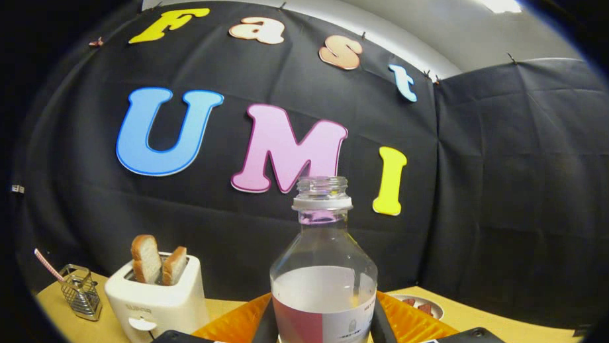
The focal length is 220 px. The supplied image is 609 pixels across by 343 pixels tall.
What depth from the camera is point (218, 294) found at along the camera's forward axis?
46.8cm

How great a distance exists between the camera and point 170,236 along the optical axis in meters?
0.457

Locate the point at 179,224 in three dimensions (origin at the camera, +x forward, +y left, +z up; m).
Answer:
(0.473, 0.324, -0.137)

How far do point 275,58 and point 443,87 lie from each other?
44.13 inches

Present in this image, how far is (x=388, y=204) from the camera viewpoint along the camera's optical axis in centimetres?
78.7

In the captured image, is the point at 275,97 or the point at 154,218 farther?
the point at 275,97

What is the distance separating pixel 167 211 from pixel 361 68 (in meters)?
0.967

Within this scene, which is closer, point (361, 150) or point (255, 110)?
point (255, 110)

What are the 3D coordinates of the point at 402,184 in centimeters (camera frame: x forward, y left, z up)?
(84.5, -41.0, -5.3)

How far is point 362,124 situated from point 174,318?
83.6 centimetres

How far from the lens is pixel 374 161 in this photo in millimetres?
790

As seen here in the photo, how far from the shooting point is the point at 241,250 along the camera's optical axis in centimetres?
52.6

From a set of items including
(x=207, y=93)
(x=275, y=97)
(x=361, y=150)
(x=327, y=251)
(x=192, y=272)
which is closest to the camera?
(x=327, y=251)

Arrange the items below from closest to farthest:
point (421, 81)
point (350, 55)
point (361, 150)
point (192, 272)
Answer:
point (192, 272) < point (361, 150) < point (350, 55) < point (421, 81)

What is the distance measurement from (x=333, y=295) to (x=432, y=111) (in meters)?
1.335

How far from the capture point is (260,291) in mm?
520

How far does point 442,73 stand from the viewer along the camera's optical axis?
147.0cm

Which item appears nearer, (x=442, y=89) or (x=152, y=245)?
(x=152, y=245)

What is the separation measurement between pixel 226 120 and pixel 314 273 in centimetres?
58.2

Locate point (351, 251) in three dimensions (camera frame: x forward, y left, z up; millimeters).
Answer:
(102, -23, -47)

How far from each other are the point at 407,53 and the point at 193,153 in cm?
154.7

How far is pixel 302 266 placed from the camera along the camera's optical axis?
0.315 ft

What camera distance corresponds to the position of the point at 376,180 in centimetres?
77.5
